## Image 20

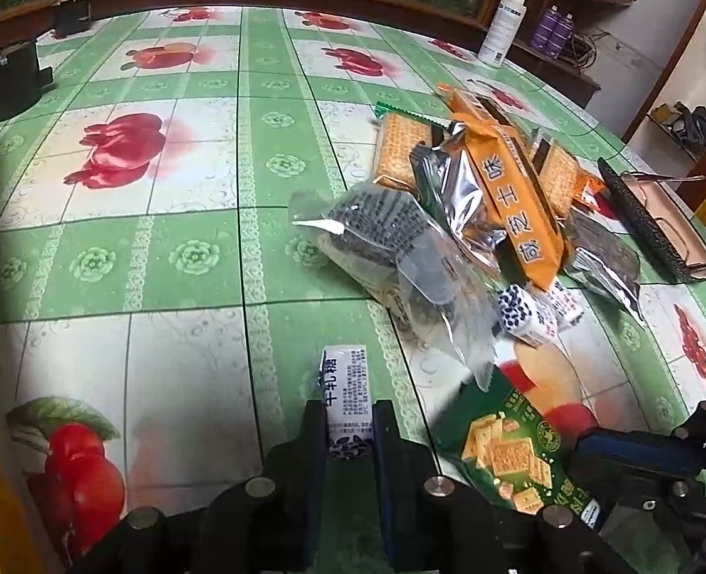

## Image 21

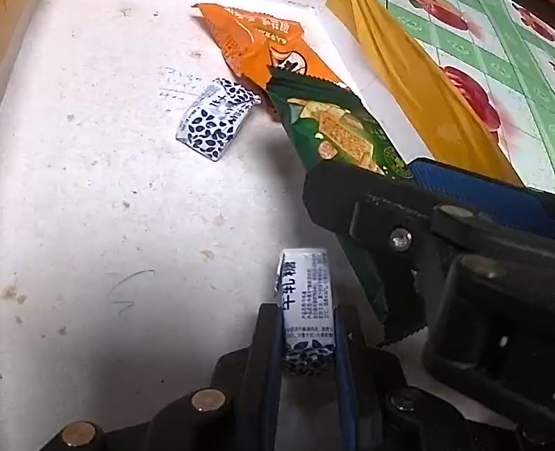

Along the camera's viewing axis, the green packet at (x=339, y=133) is 5.3 inches out.
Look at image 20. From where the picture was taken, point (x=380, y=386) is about 5.7 inches away.
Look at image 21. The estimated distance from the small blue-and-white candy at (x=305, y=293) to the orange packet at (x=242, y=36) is 5.2 inches.
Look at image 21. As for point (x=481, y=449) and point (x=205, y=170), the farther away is point (x=205, y=170).
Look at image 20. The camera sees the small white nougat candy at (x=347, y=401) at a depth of 4.6 inches.
